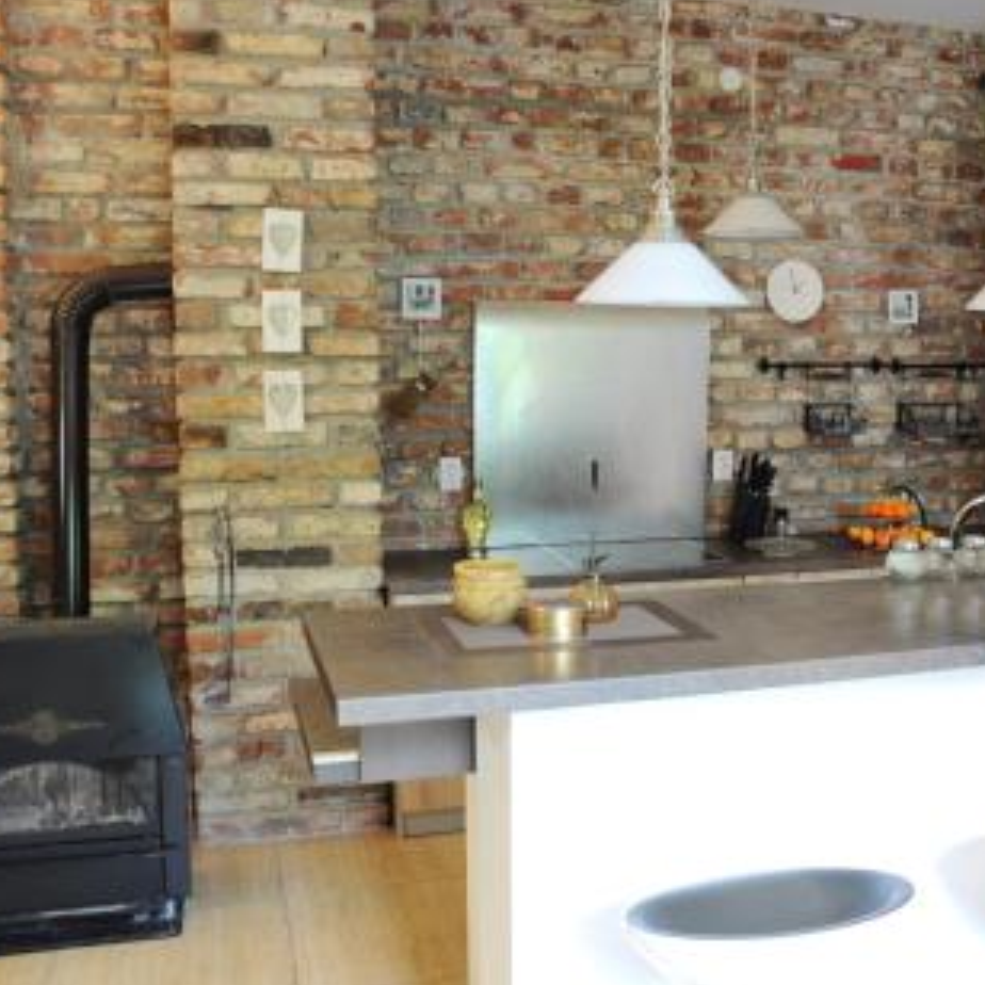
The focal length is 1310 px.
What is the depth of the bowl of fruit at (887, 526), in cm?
482.4
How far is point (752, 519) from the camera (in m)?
4.78
